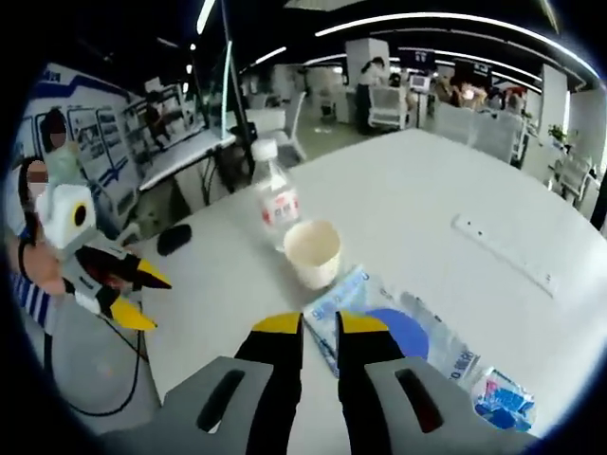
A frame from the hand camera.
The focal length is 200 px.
| nearer the camera, the spot at [321, 385] or the spot at [233, 277] | The spot at [321, 385]. |
| nearer the camera, the spot at [197, 350] or the spot at [193, 170] | The spot at [197, 350]. |
| nearer the camera, the spot at [332, 297] or the spot at [413, 234] | The spot at [332, 297]. |
| the spot at [321, 385] / the spot at [193, 170] distance | 184.9 centimeters. |
| distance from camera to the spot at [443, 311] | 20.1 centimeters. |
